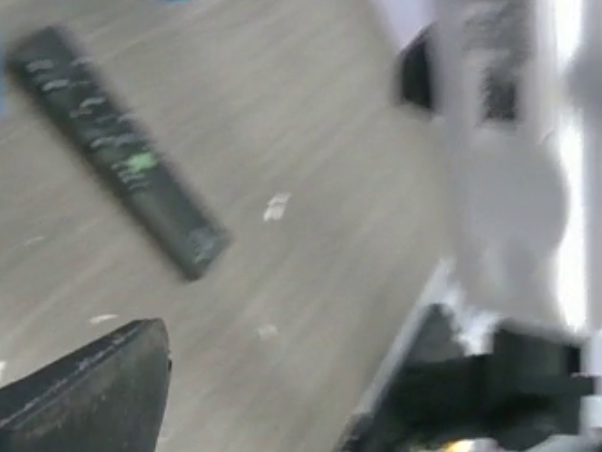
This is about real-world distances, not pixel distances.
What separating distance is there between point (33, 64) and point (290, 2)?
274mm

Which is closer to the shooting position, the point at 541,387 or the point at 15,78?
the point at 15,78

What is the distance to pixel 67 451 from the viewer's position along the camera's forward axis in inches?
4.26

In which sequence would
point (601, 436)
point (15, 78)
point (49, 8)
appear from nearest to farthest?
1. point (15, 78)
2. point (49, 8)
3. point (601, 436)

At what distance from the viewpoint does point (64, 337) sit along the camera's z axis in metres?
0.39

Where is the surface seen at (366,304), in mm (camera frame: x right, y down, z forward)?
(52, 60, 599)

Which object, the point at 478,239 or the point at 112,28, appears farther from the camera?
the point at 112,28

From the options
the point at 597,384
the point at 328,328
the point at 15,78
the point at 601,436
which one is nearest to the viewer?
the point at 15,78

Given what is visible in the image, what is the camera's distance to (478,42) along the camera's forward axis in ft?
0.56

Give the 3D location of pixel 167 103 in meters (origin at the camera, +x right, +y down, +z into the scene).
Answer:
(-0.079, -0.074, 0.490)

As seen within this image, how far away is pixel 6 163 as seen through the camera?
0.39 meters

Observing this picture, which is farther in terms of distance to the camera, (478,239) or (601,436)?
(601,436)

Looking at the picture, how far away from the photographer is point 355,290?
1.942 feet

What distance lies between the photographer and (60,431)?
0.11 metres

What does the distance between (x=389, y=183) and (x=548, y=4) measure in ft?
1.71

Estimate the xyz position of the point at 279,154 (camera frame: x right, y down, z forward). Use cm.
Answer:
(-1.3, -5.1, 56.4)

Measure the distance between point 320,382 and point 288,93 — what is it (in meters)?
0.21

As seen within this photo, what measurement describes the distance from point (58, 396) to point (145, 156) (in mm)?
348

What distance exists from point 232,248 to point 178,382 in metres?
0.10

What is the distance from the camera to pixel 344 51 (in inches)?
26.54

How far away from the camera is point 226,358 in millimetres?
471

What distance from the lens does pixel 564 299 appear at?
0.18 meters

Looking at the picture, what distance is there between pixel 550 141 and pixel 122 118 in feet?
1.02
